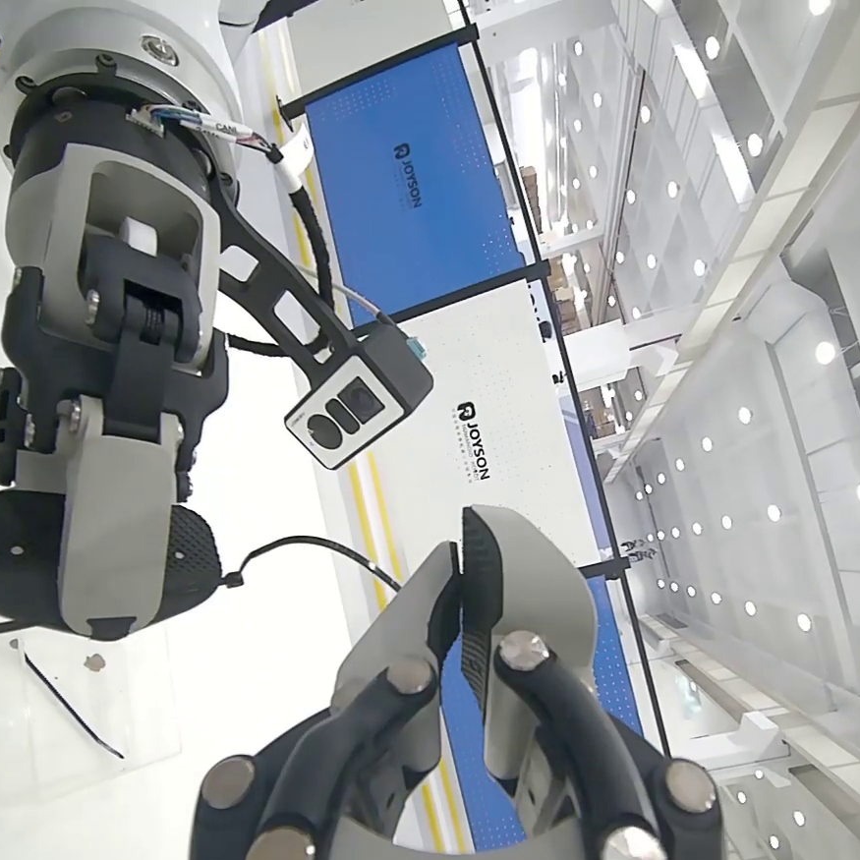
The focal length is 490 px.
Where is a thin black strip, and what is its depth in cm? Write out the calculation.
Location: (468, 33)
Edges: (281, 113), (476, 30)
Size in the image = sqrt((476 - 281)**2 + (113 - 30)**2) = 212 px
Physical size ~ 65.3 cm
Distance = focal length * physical size / size in the image = 490 * 65.3 / 212 = 150.9 cm
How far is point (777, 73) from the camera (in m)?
2.51
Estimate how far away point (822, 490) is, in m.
3.56
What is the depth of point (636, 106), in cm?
355.6
